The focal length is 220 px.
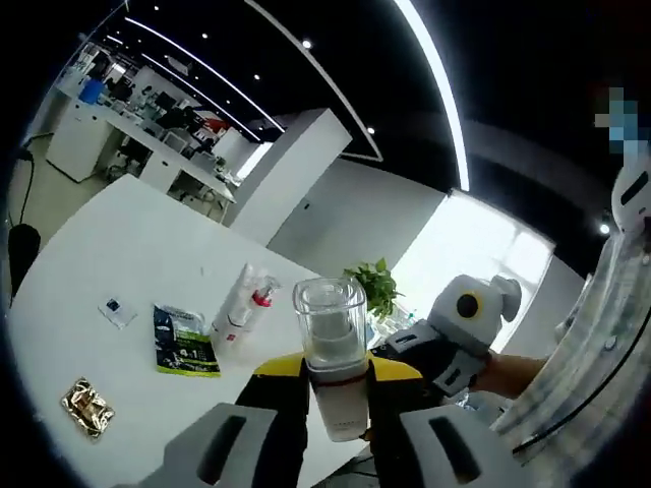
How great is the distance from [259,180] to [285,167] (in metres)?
0.380

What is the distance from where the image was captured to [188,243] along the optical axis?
0.605 meters

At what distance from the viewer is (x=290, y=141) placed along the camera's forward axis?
2.580 m

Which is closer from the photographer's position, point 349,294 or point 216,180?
point 349,294

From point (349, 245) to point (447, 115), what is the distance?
7.296ft

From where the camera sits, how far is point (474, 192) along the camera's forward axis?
2.507 meters

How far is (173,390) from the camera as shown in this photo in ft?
0.626

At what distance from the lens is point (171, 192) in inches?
96.23

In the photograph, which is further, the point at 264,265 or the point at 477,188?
the point at 477,188

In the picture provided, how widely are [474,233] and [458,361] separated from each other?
2810mm

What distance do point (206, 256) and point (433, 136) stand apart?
9.086 ft

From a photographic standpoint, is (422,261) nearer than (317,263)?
Yes

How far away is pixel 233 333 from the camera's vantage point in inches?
13.03

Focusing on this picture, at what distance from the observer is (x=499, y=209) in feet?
7.281

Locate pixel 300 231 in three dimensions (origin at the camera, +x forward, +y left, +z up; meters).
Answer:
(3.718, 0.602, 0.440)

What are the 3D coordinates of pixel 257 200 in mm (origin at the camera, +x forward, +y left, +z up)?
(2645, 1018, 735)

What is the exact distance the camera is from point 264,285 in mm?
385

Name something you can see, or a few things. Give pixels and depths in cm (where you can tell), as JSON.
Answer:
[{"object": "small sachet", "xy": [115, 308]}, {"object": "white table", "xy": [122, 224]}, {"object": "white tube", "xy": [239, 304], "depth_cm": 33.6}, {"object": "skincare bottle", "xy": [334, 346], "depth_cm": 8.7}, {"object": "gold sachet", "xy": [86, 407]}, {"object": "green packet", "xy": [183, 341], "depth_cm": 28.6}]
